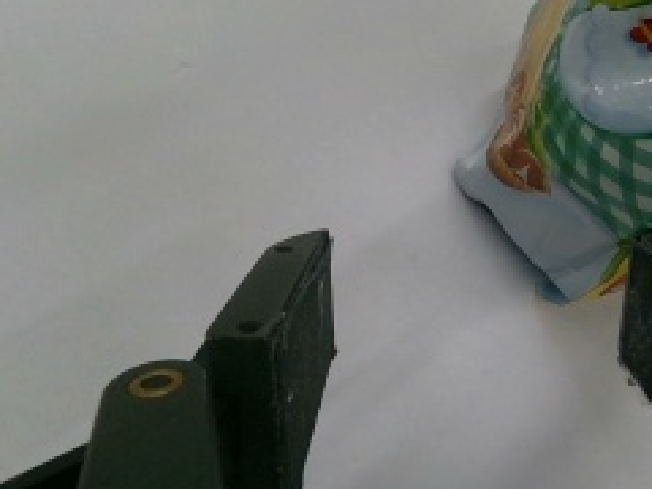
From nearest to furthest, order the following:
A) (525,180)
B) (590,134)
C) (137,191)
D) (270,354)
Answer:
1. (270,354)
2. (590,134)
3. (525,180)
4. (137,191)

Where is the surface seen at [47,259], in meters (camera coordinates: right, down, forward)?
(-0.069, 0.004, 0.161)

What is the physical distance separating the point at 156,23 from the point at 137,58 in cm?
1.5

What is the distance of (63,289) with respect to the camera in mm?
158

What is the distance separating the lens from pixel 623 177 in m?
0.118

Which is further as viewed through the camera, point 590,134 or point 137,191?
point 137,191

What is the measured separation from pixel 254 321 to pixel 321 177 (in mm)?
105

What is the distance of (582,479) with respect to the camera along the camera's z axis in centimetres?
14.3

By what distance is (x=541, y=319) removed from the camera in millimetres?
162

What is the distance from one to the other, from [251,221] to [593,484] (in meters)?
0.116

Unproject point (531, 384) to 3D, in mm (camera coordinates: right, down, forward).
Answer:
(56, 38, 154)

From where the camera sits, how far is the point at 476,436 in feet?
0.482

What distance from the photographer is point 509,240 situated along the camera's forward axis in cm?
17.2

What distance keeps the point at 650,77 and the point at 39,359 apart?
0.151m

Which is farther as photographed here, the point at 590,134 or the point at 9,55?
the point at 9,55

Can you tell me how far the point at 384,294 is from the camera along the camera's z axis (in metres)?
0.162

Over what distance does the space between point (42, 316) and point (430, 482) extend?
0.103 metres

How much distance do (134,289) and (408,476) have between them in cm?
8.4

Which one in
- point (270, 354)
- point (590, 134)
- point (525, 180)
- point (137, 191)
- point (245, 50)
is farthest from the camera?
point (245, 50)

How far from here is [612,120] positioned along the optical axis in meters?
0.118

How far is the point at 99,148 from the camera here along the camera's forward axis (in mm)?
177

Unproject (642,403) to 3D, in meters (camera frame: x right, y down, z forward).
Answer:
(0.089, 0.045, 0.153)
